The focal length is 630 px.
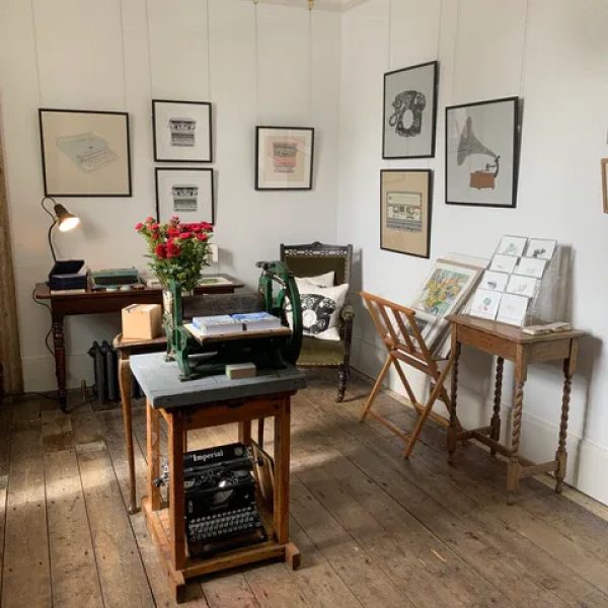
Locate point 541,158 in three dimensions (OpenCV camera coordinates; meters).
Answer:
(1.27, -0.78, 3.36)

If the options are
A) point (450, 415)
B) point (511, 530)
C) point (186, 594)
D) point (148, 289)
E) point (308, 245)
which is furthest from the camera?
point (308, 245)

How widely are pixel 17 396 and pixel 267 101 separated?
9.81ft

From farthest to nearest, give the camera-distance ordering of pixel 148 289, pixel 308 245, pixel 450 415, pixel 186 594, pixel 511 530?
pixel 308 245, pixel 148 289, pixel 450 415, pixel 511 530, pixel 186 594

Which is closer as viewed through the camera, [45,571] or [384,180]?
[45,571]

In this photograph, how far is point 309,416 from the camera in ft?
14.1

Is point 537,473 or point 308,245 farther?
point 308,245

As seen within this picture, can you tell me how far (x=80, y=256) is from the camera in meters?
4.71

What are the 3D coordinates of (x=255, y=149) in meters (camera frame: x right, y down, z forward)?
(-0.39, -1.26, 5.09)

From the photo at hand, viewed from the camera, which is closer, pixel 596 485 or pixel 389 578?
pixel 389 578

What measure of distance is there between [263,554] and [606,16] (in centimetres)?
290

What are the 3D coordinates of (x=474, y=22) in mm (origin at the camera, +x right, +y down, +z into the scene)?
(1017, -1674, 3732)

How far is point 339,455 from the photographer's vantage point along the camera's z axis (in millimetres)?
3727

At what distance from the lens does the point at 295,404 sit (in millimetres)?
4535

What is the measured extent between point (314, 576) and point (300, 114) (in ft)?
12.3

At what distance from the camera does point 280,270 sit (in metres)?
2.67

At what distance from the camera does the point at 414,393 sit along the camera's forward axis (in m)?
4.58

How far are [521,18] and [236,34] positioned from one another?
91.6 inches

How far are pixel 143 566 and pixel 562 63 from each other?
10.2 ft

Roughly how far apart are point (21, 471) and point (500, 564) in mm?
2546

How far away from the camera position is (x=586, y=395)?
3.24 metres

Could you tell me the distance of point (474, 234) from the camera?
388cm

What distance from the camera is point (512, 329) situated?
3172mm
